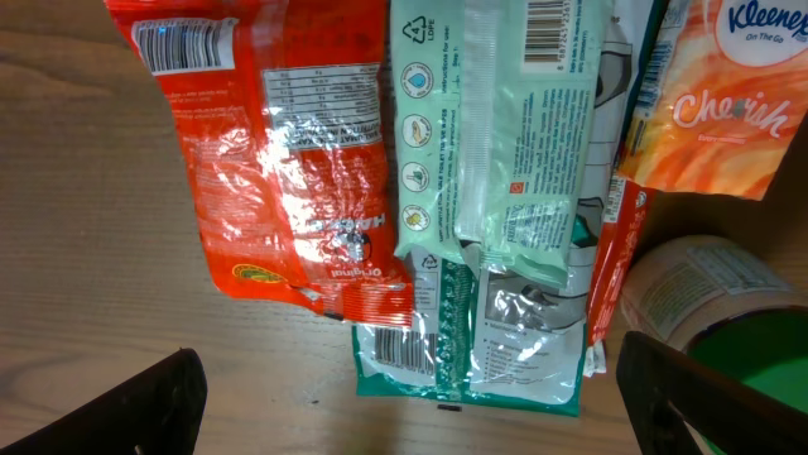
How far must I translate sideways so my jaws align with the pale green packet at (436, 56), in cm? right 1.3
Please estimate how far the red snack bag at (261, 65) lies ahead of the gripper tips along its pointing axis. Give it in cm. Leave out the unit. 8.7
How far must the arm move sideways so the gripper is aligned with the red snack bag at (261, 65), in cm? left 5.1
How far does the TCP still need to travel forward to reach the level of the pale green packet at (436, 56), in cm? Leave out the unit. 9.0
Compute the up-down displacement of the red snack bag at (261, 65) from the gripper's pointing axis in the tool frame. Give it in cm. up 6.3
